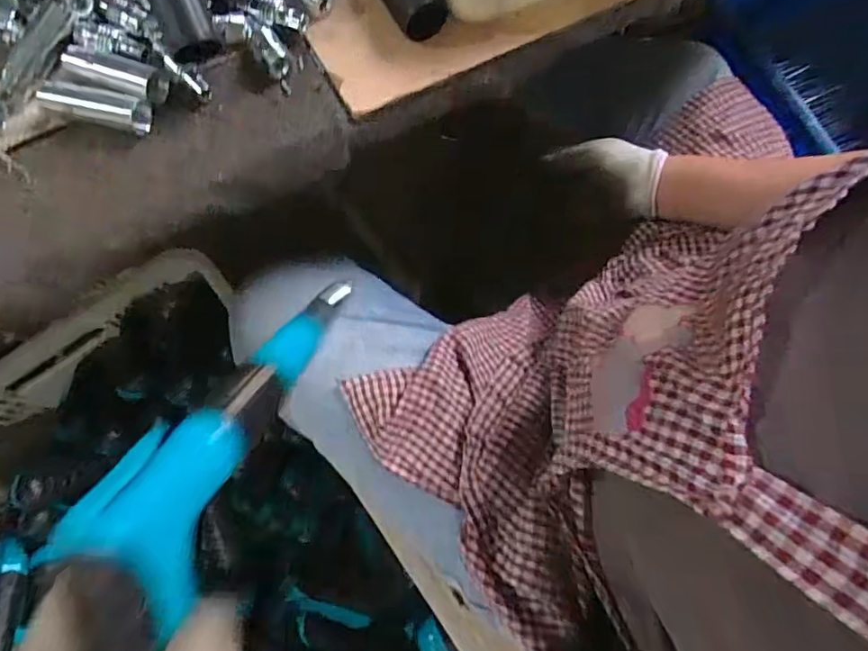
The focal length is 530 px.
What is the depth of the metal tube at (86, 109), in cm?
35.7
